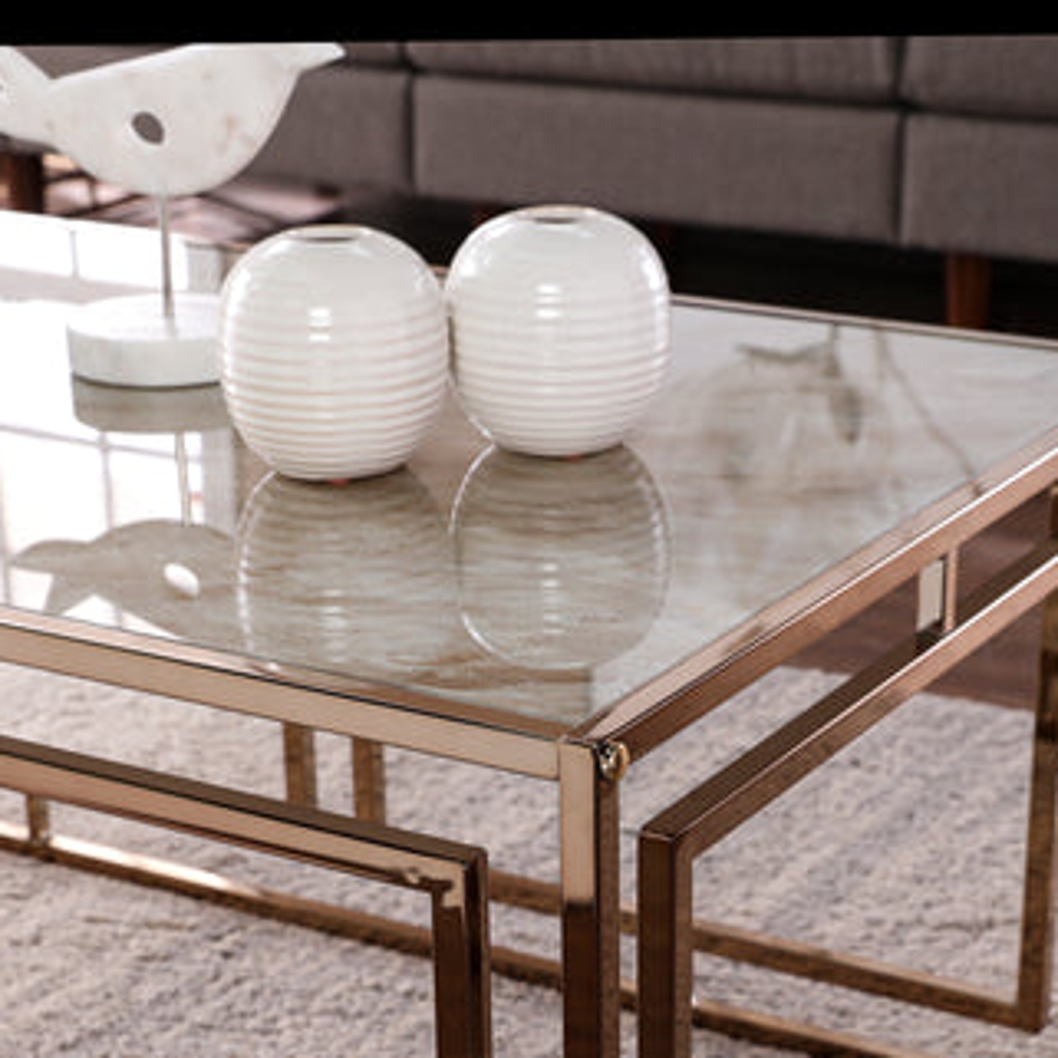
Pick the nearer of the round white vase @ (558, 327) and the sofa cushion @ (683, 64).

round white vase

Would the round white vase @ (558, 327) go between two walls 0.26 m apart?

Yes.

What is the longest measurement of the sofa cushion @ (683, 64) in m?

0.58

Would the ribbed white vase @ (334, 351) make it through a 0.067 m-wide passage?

No.

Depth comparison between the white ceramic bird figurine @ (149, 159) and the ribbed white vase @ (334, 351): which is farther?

white ceramic bird figurine

